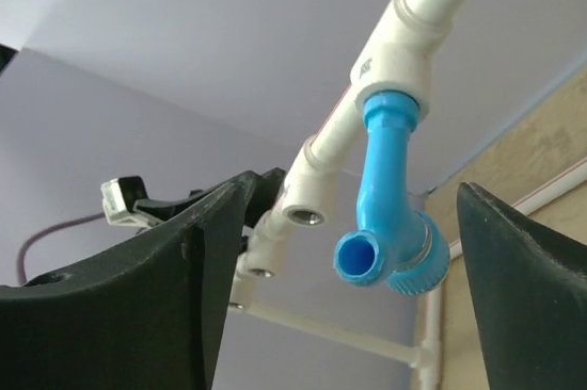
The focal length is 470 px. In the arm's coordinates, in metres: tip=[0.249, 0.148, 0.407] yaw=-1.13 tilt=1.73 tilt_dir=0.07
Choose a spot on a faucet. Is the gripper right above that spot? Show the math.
Faucet: at (384, 204)
Spot straight below the gripper: right of the picture
Gap right in the picture ≈ -0.020 m
Gap up in the picture ≈ 0.035 m
Picture right, in the arm's axes = (cos(yaw), sin(yaw)) = (cos(-1.13), sin(-1.13)) = (0.427, -0.904)
Picture up, in the arm's axes = (-sin(yaw), cos(yaw)) = (0.904, 0.427)
Move = gap right × picture right + gap up × picture up = -0.020 × (0.427, -0.904) + 0.035 × (0.904, 0.427) = (0.023, 0.033) m
New position = tip + move = (0.249, 0.148) + (0.023, 0.033) = (0.272, 0.181) m
Length of the move = √(0.023² + 0.033²) = 0.040 m
Lined up (within 0.02 m)? 0.040 ≥ 0.02, so no
